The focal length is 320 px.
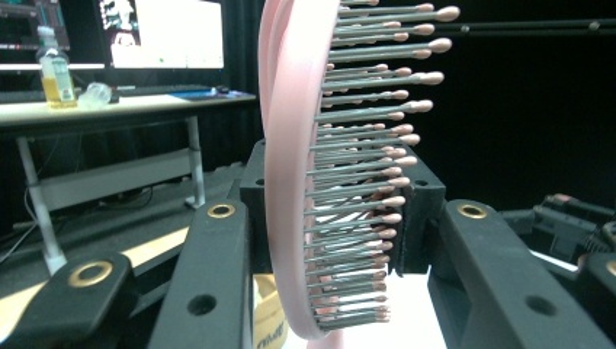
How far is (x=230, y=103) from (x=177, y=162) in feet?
2.250

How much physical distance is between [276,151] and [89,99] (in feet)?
4.261

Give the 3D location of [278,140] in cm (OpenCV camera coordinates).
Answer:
(-0.6, -0.7, 6.6)

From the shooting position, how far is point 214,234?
67 mm

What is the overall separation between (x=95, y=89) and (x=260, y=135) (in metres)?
1.604

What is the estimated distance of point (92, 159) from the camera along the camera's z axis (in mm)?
1745

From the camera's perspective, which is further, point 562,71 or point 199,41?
point 199,41

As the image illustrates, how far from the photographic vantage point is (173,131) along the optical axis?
204.5 cm

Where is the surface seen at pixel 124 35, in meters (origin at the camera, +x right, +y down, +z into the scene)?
(-0.833, -0.630, 1.417)

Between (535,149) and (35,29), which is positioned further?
(35,29)

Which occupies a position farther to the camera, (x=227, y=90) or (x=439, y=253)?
(x=227, y=90)

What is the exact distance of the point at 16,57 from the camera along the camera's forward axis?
3.918ft

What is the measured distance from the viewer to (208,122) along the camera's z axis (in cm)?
228.2

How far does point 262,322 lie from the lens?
0.277 metres

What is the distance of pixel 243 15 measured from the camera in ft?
7.457

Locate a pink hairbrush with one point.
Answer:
[305,181]

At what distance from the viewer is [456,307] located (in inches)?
2.88

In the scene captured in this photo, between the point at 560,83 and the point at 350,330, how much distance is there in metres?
0.987
